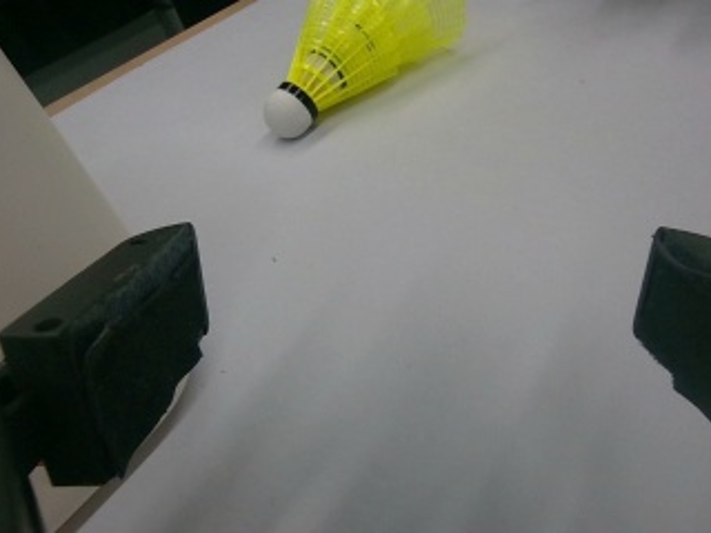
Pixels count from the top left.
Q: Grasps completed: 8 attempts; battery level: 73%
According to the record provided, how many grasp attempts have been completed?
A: 8 attempts
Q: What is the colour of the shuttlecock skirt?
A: The skirt is bright yellow.
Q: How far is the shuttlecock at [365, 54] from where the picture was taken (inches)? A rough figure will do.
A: ~11 in
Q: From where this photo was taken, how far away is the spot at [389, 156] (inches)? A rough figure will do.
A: ~10 in
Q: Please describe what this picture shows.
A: The picture shows badminton shuttlecocks on a pale surface, with the two dark jaws of a gripper visible at the left and right edges.
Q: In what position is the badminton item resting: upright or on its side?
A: On its side
